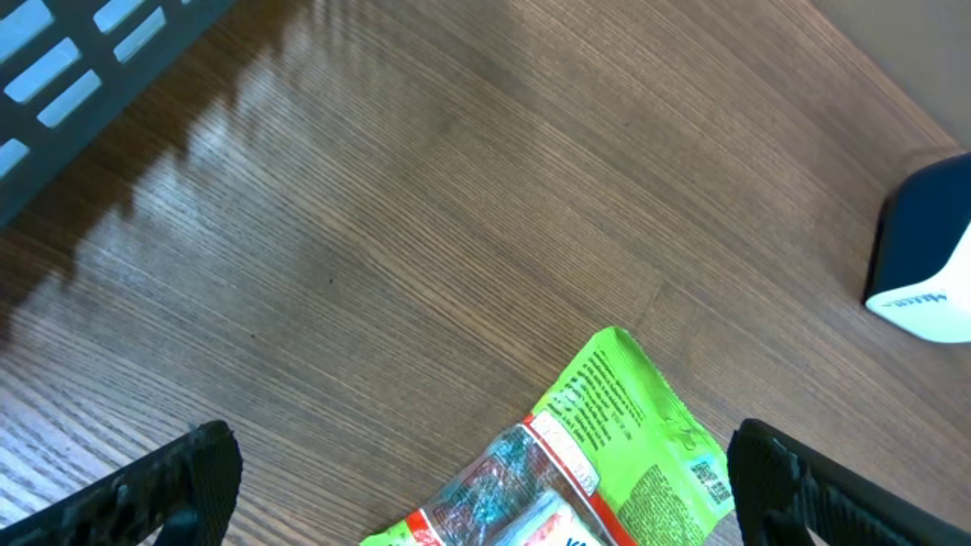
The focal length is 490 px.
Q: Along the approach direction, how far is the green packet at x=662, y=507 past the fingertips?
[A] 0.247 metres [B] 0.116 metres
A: [B]
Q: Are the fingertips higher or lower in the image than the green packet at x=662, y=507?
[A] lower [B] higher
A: [B]
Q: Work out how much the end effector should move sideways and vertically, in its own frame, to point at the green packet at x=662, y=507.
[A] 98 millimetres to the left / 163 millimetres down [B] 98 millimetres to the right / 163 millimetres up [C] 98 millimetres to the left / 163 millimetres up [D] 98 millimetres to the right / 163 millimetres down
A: [D]
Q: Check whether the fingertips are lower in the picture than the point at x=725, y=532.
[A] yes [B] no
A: [B]
